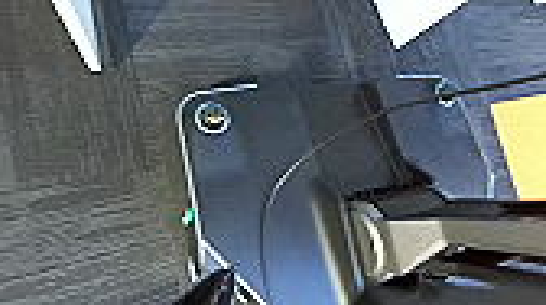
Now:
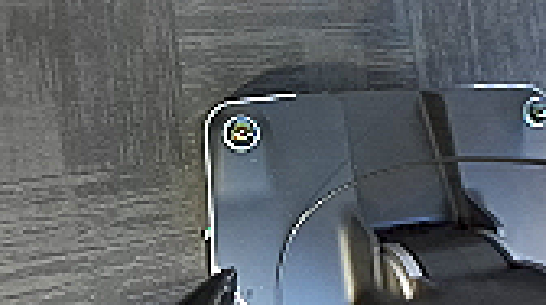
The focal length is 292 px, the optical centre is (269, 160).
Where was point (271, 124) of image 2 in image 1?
[239, 111]
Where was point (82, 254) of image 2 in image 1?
[43, 274]
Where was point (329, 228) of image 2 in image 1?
[301, 198]
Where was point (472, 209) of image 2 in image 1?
[412, 172]
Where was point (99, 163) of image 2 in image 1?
[56, 176]
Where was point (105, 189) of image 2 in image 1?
[65, 203]
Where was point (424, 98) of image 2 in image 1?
[361, 90]
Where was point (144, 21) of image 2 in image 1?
[99, 36]
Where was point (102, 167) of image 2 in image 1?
[60, 179]
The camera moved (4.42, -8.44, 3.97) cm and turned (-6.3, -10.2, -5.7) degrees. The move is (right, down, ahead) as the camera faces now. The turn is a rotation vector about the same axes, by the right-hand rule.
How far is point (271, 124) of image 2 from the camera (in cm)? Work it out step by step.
Match in image 1: (239, 111)
Lens distortion: small
With the camera's turn undone = (239, 111) rotated by (6.3, 10.2, 5.7) degrees = (298, 77)
Disparity in y = 77 − 124 = -47 px
Pixels from centre = 77 − 160 = -83 px
Depth = (focal length × move down − pixels from centre × move ahead) / disparity = (292 × (-8.44) − (-83) × 3.97) / (-47) = (-2464.48 − (-329.51)) / (-47) = -2134.97 / (-47) = 45.4 cm
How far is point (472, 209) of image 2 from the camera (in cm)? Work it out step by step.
Match in image 1: (412, 172)
Lens distortion: small
With the camera's turn undone = (412, 172) rotated by (6.3, 10.2, 5.7) degrees = (483, 158)
Disparity in y = 158 − 209 = -51 px
Pixels from centre = 158 − 160 = -2 px
Depth = (focal length × move down − pixels from centre × move ahead) / disparity = (292 × (-8.44) − (-2) × 3.97) / (-51) = (-2464.48 − (-7.94)) / (-51) = -2456.54 / (-51) = 48.2 cm
